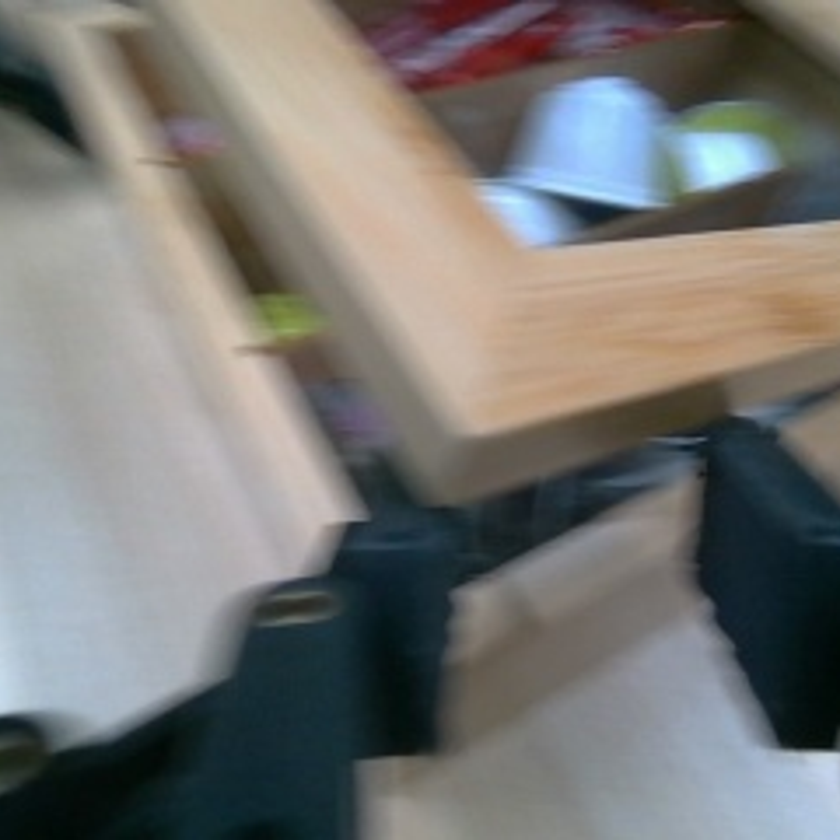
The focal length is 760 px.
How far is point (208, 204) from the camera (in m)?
0.199
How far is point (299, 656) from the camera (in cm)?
6.2
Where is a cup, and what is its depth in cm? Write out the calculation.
Pixel: (589, 159)
Endpoints: (516, 143), (659, 143)
Size in pixels = 659 - 516 = 143 px
Real size ≈ 4.4 cm
Distance = focal length · real size / size in pixels = 760 · 4.4 / 143 = 23.4 cm
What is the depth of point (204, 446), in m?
0.228
